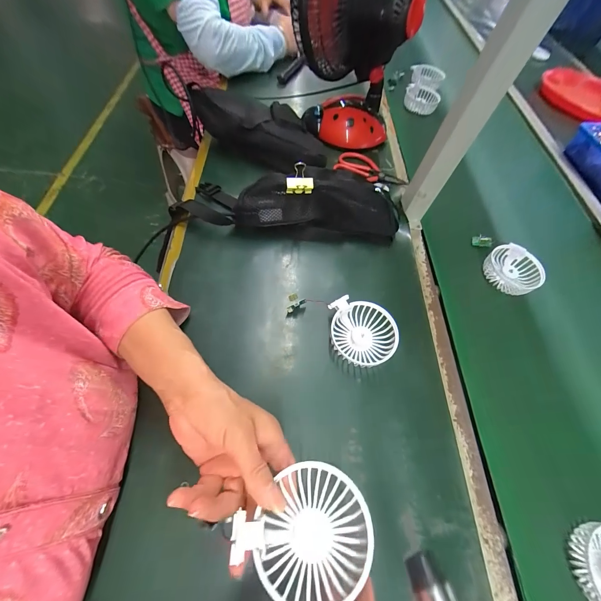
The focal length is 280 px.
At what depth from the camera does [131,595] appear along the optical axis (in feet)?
0.88

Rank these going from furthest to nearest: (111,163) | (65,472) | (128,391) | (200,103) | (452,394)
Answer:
1. (111,163)
2. (200,103)
3. (452,394)
4. (128,391)
5. (65,472)

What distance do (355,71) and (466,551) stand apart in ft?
2.48

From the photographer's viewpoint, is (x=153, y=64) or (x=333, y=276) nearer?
(x=333, y=276)

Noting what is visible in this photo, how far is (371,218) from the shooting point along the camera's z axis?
45.5cm

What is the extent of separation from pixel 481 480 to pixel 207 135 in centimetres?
74.1

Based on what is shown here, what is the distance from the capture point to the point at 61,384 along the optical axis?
9.13 inches

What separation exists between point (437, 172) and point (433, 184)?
0.067ft

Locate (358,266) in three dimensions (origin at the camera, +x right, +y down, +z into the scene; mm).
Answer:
(95, -56, 452)

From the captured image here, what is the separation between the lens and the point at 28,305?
8.68 inches

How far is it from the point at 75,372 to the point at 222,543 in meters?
0.23

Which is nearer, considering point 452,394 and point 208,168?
point 452,394

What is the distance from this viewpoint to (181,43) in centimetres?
68.1

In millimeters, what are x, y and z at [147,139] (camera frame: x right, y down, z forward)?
(-712, -749, 1293)

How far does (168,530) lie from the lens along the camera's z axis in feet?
0.97

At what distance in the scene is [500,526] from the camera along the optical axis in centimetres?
31.4

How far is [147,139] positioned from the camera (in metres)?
1.29

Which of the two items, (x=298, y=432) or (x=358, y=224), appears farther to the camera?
(x=358, y=224)

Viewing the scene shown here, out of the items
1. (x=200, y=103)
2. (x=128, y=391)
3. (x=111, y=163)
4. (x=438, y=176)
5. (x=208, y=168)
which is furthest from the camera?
(x=111, y=163)

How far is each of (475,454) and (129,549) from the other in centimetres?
40.0

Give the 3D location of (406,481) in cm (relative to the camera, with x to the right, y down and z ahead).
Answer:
(12.1, 20.6, 31.6)

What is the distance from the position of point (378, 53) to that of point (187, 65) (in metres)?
0.54

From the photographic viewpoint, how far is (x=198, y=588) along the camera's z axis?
0.913 feet
